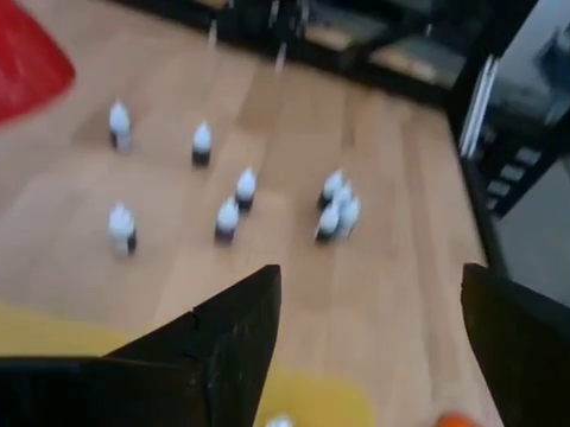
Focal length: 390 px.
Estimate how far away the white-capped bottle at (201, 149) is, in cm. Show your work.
True span ≈ 4.5 cm
Edges: (201, 123), (201, 166)
Span in the image = 166 - 123 = 43 px
Depth = focal length × true span / span in the image = 390 × 4.5 / 43 = 40.8 cm
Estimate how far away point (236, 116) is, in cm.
49.1
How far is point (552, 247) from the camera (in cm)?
192.6
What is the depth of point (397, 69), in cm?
69.6
